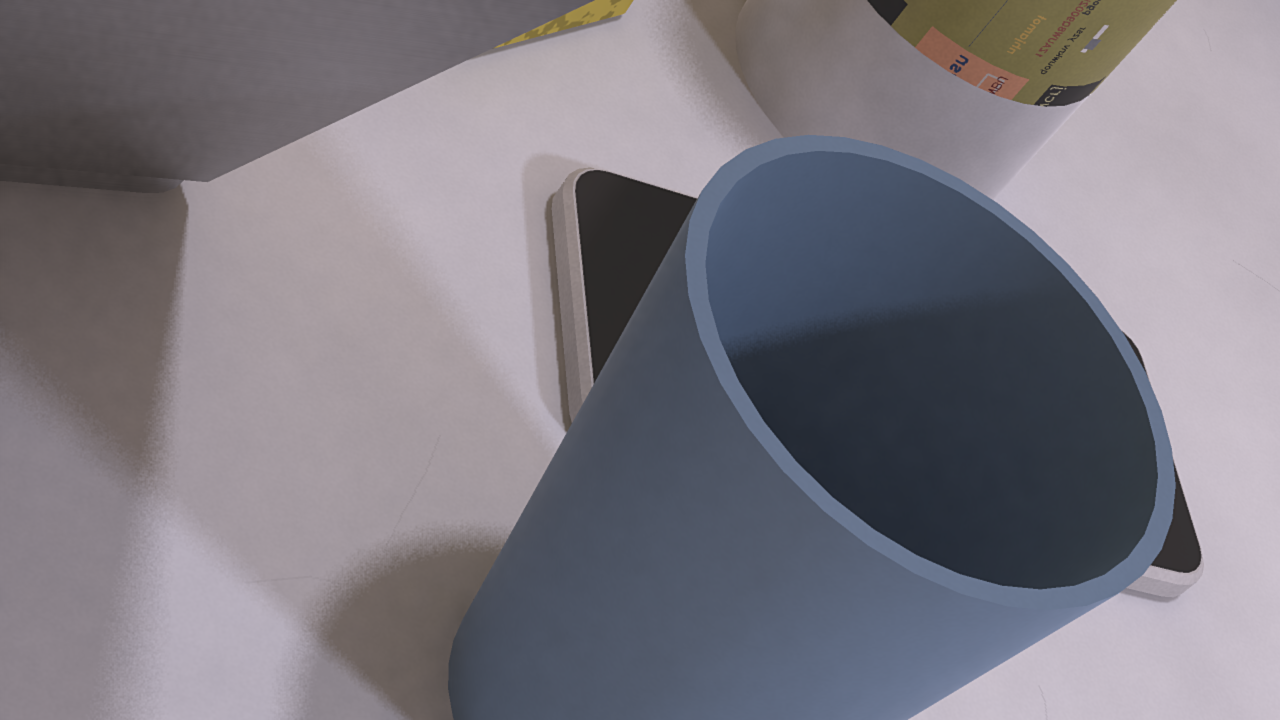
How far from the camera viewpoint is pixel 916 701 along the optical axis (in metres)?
0.287

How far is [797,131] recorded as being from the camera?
0.471 metres

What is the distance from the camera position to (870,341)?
1.072 ft

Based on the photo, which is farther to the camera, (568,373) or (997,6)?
(997,6)

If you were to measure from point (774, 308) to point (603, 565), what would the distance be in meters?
0.056

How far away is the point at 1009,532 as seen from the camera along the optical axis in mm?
315

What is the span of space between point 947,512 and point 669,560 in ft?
0.219

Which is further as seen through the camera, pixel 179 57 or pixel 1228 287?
pixel 1228 287

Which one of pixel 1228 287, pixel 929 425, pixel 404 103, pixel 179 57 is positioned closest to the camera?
pixel 179 57

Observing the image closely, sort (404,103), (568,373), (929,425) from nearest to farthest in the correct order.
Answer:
1. (929,425)
2. (568,373)
3. (404,103)

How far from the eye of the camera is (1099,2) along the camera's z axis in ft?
1.418

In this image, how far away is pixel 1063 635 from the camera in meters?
0.418

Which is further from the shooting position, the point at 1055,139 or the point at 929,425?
the point at 1055,139

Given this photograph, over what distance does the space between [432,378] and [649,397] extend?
11.0cm

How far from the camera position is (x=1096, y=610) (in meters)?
0.428

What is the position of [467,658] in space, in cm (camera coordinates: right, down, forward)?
(-2.7, 4.7, 33.1)

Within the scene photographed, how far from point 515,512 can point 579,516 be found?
0.076 meters

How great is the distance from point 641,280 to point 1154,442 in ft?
0.450

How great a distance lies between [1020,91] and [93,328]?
20.8 centimetres

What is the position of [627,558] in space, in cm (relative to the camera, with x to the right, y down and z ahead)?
(-0.2, 2.7, 28.4)

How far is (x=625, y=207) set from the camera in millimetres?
419

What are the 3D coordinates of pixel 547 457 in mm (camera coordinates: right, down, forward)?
(-17, 18, 379)

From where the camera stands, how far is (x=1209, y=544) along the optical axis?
18.08 inches
